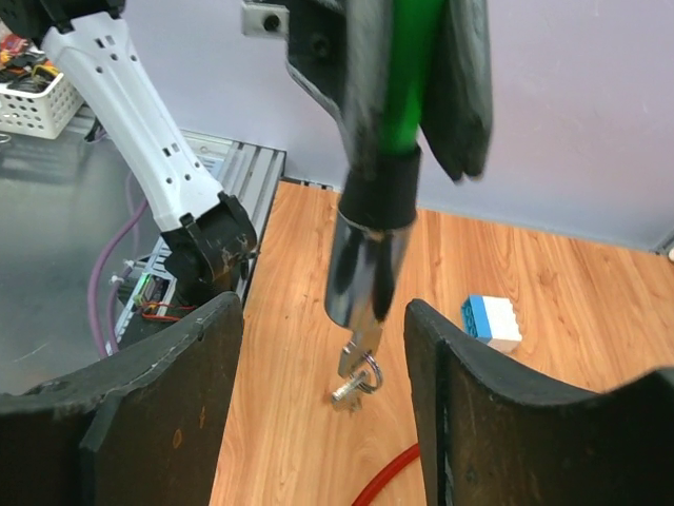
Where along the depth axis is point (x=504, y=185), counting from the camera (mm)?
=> Around 764 mm
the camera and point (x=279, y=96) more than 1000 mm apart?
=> No
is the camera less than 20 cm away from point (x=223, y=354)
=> Yes
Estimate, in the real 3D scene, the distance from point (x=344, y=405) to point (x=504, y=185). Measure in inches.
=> Around 18.7 in
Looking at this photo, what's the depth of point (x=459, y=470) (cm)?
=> Around 8.0 cm
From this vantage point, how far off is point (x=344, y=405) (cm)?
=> Around 50.1 cm
